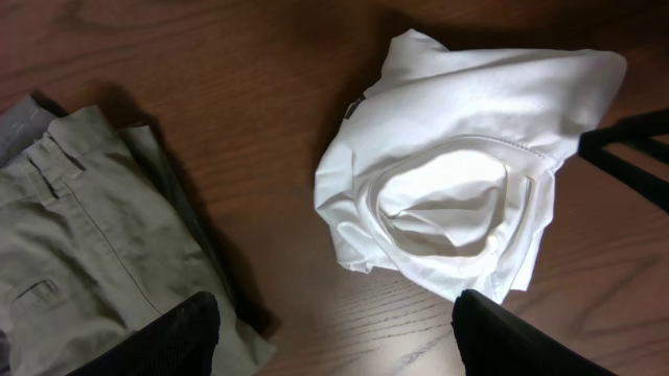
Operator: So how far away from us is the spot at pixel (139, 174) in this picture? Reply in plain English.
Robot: Looks like 11.7 inches.
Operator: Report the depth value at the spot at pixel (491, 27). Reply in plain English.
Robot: It's 12.8 inches away.
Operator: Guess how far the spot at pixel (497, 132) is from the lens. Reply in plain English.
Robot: 10.0 inches from the camera.
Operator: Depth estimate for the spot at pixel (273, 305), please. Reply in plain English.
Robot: I'd say 13.9 inches.
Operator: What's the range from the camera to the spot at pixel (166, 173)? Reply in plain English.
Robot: About 13.3 inches from the camera.
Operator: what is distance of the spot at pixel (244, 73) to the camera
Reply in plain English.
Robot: The spot at pixel (244, 73) sits about 13.5 inches away.
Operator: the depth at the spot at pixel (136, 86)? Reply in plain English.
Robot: 13.7 inches.
